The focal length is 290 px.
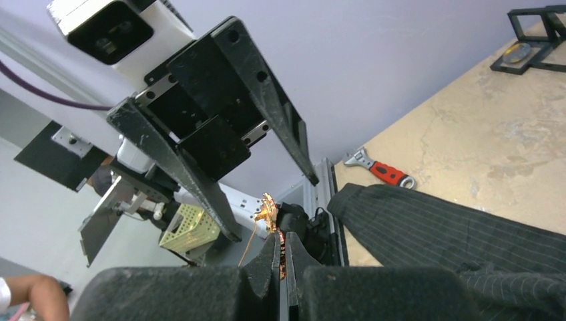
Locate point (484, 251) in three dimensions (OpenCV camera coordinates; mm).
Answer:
(273, 122, 399)

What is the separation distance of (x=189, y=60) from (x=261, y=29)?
1.564 feet

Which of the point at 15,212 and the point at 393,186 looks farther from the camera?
the point at 15,212

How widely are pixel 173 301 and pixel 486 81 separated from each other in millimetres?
712

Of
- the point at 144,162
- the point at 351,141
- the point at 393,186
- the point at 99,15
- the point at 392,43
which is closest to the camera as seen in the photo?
the point at 99,15

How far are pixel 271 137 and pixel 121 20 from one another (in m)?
0.64

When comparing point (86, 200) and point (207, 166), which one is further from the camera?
point (86, 200)

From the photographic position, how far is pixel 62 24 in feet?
0.54

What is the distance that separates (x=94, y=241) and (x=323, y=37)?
1.09 m

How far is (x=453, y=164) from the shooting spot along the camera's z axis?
1.715ft

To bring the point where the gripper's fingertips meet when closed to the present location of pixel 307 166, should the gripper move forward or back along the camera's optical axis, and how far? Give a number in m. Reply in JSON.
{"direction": "forward", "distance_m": 0.045}

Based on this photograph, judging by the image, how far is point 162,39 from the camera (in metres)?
0.20

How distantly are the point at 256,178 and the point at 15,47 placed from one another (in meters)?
0.66

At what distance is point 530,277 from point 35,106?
129.6cm

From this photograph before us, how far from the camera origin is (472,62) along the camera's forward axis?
2.119ft

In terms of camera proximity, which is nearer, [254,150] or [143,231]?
[254,150]

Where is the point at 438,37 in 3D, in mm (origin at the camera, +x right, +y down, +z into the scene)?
(324, -272, 619)

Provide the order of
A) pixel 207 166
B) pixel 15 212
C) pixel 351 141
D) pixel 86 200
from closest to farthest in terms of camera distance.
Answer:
pixel 207 166 → pixel 351 141 → pixel 15 212 → pixel 86 200

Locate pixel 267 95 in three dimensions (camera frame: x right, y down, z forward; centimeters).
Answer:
(-1.4, -4.7, 19.8)

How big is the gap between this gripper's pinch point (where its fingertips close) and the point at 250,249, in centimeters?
75.9

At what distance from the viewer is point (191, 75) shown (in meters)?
0.21

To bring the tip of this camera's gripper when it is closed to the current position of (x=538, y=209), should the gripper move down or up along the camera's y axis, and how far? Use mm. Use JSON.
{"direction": "down", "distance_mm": 25}

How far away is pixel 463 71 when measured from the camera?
0.66 m

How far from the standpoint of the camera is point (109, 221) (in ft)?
3.92

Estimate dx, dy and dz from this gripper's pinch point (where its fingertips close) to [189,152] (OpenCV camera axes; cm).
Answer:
(-7.6, -4.5, 8.4)

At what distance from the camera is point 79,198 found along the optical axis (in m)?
2.59

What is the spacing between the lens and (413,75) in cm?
67.2
